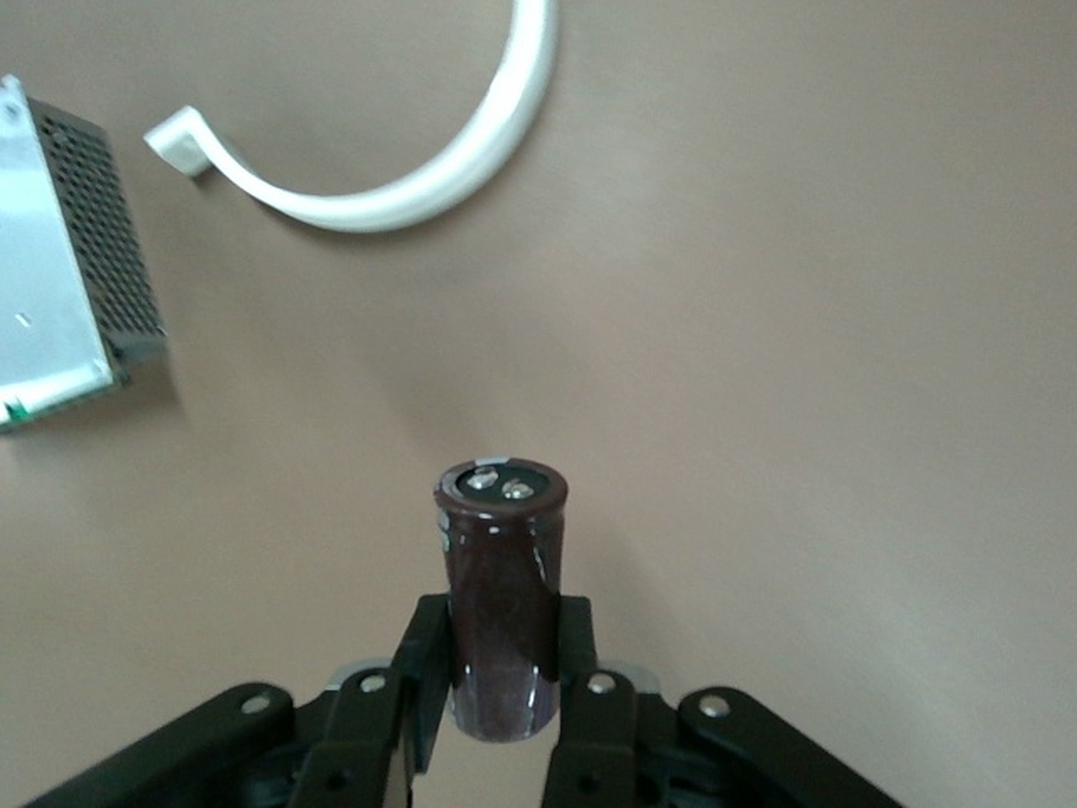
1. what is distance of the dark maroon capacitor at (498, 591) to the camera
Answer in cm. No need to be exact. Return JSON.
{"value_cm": 13}
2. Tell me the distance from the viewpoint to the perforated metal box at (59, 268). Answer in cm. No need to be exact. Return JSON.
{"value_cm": 26}
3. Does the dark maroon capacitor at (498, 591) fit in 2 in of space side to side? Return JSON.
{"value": true}
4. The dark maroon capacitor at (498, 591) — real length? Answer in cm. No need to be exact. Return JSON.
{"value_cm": 6}
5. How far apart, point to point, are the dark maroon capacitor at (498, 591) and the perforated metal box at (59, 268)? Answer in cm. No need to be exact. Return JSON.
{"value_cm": 25}
